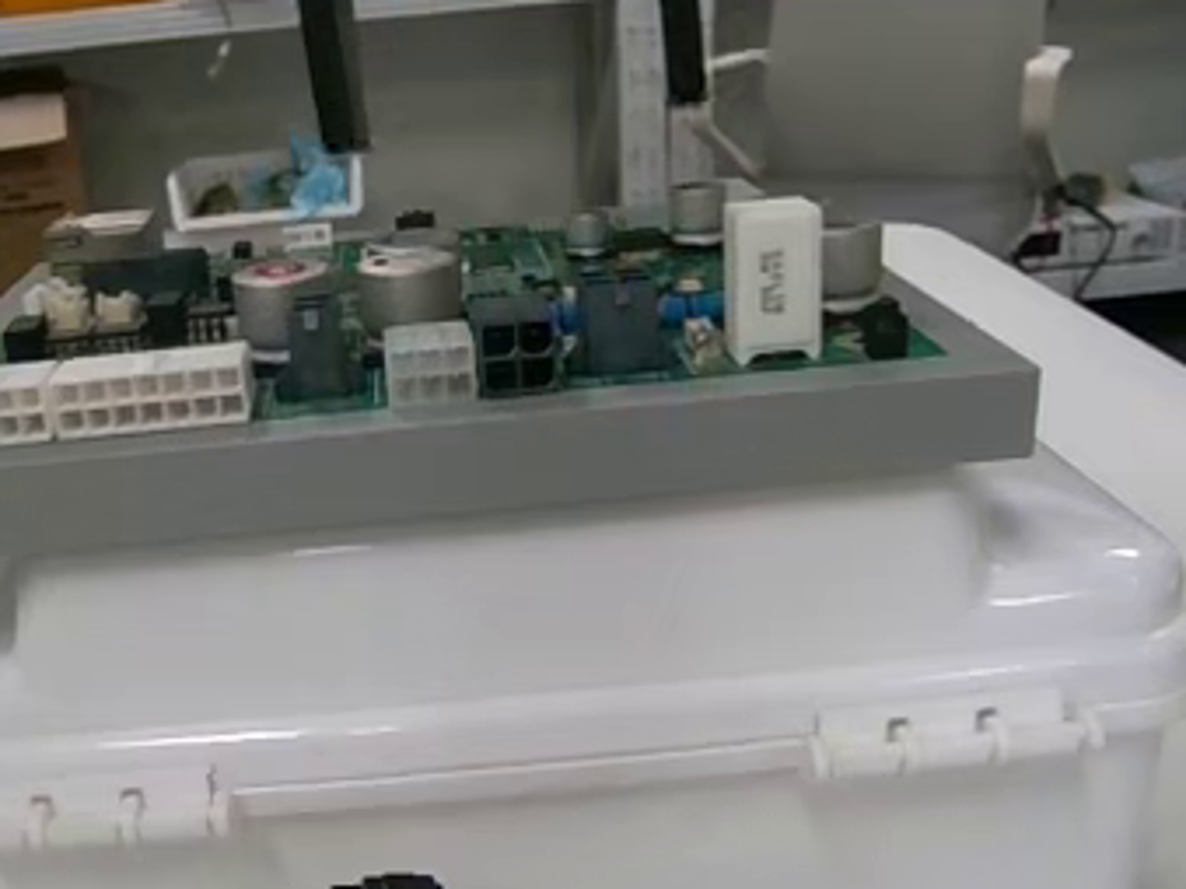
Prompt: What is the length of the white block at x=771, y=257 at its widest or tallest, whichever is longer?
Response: 2.4 cm

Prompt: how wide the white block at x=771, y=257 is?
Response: 1.5 cm

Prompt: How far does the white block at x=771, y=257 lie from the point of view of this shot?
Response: 21.5 cm

